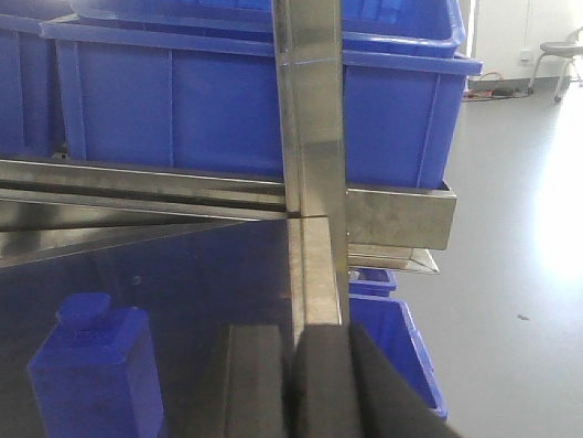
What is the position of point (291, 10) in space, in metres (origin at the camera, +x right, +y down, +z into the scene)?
(0.000, -0.197, 0.514)

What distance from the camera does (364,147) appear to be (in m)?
0.63

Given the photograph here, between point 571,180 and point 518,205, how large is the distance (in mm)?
439

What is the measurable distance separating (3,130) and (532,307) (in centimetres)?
162.8

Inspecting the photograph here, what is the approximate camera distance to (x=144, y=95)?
2.006 feet

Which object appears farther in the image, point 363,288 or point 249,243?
point 363,288

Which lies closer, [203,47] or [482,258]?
[203,47]

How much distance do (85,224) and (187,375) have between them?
0.30m

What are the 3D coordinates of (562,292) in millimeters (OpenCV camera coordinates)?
(906, 247, 1833)

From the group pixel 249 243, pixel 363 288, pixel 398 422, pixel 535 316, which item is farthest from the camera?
pixel 535 316

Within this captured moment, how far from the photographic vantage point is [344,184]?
57.8cm

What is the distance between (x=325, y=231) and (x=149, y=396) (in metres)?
0.29

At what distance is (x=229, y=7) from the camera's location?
0.87 metres

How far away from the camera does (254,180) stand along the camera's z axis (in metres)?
0.61

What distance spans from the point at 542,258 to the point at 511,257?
0.350ft

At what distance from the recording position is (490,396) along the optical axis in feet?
4.66

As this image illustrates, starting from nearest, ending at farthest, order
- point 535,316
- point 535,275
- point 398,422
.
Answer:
point 398,422 < point 535,316 < point 535,275

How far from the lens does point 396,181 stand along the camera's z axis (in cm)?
65.7

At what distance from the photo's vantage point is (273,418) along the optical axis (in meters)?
0.08

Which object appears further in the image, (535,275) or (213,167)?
(535,275)

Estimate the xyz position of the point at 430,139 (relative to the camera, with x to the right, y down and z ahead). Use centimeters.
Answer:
(16.3, -9.3, 64.0)

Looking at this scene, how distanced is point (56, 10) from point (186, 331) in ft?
1.99

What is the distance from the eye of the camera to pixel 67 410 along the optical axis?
10.49 inches
